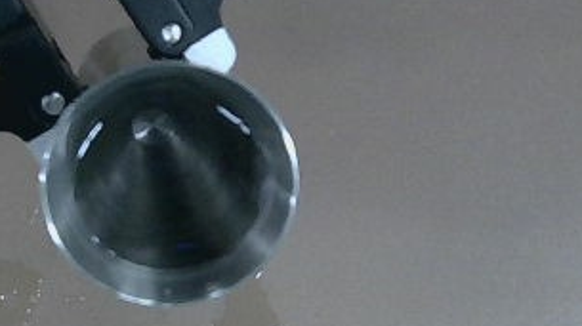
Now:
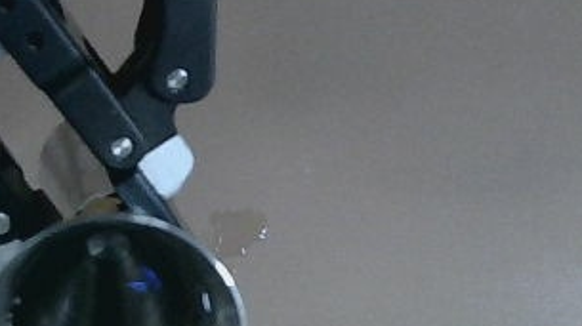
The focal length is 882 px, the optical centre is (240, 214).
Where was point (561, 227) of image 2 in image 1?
out of view
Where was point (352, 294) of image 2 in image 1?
[375, 256]
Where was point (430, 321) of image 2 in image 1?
[453, 283]
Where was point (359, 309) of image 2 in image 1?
[383, 271]
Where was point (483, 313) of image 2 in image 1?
[505, 277]
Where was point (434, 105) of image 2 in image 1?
[455, 71]
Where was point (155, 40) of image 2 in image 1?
out of view
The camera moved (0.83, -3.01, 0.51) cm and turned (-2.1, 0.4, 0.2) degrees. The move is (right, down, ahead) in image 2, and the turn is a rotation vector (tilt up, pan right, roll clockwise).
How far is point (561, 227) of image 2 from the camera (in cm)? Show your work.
Match in image 1: out of view, so can't triangulate
Estimated depth ≈ 38.4 cm
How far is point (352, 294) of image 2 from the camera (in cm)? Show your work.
Match in image 1: (375, 256)
Lens distortion: small
With the camera's turn undone = (375, 256) rotated by (2.1, -0.4, -0.2) degrees = (369, 223)
Disparity in y = 223 − 294 = -71 px
Pixels from centre = 223 − 214 = 9 px
Depth = (focal length × move down − pixels from centre × move ahead) ÷ disparity = (882 × (-3.01) − 9 × 0.51) ÷ (-71) = (-2654.82 − 4.59) ÷ (-71) = -2659.41 ÷ (-71) = 37.5 cm
